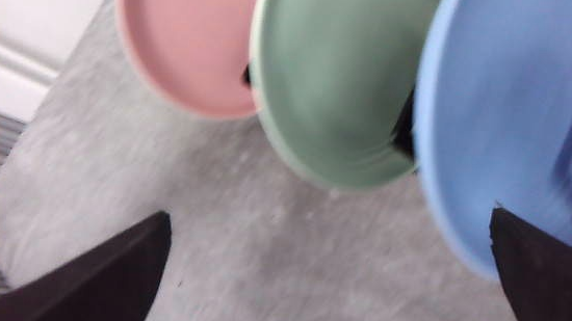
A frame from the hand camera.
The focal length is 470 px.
[request] Teleop check — nudging the hand 4 in forward, would it still be short of the blue plate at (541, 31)? Answer yes or no.
[reply] yes
[request] Does the blue plate appear on the right-hand side relative to the gripper? Answer yes or no.
[reply] yes
